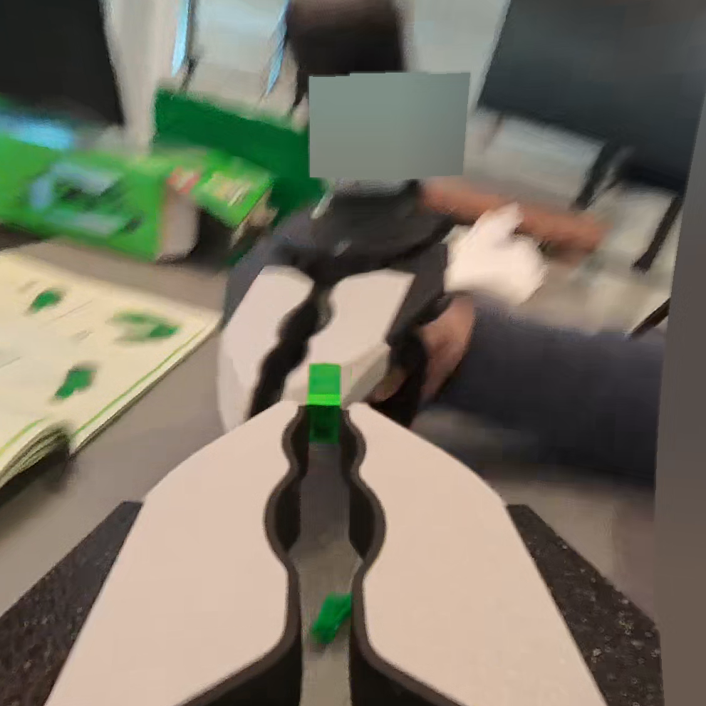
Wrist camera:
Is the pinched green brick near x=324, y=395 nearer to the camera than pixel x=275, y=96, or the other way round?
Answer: The pinched green brick near x=324, y=395
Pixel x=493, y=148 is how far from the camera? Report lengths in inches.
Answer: Around 163.9 in
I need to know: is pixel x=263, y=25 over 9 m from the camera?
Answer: No
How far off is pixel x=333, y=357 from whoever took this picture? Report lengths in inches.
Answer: Around 7.9 in
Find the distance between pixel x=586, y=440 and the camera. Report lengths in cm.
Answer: Around 34.7 cm
